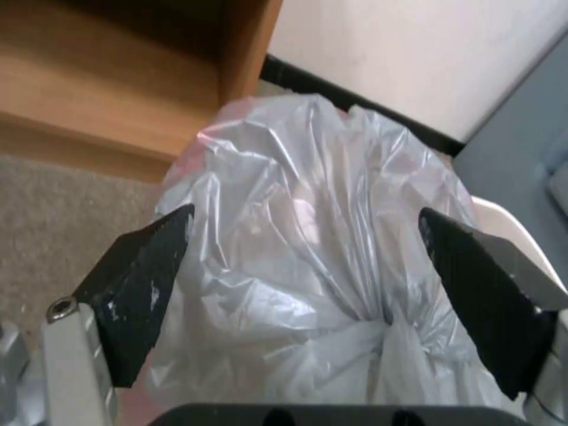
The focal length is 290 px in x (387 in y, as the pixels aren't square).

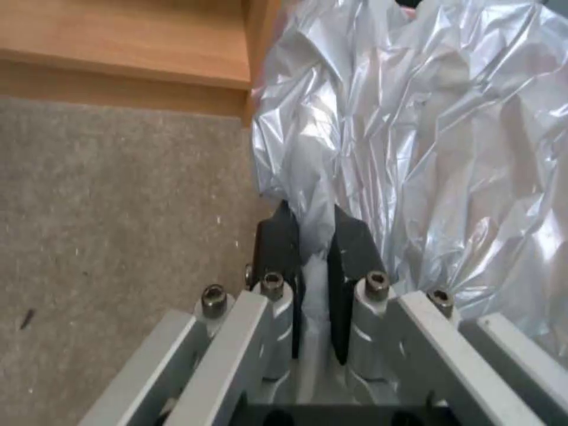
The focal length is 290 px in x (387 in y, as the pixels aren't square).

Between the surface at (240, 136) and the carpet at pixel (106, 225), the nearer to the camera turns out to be the carpet at pixel (106, 225).
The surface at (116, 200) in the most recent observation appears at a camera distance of 0.34 m.
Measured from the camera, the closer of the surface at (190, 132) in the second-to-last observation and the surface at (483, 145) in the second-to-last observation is the surface at (190, 132) in the second-to-last observation.
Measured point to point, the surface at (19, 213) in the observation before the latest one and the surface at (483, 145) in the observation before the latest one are 1.13 m apart.
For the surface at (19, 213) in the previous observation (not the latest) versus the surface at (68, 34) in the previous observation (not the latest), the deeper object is the surface at (68, 34) in the previous observation (not the latest).
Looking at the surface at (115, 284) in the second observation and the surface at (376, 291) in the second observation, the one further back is the surface at (115, 284) in the second observation.
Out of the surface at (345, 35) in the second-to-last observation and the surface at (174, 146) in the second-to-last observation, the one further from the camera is the surface at (345, 35) in the second-to-last observation.
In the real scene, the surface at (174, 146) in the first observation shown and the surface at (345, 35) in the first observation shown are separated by 0.45 m, point to point.
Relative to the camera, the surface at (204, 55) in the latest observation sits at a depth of 0.39 m.
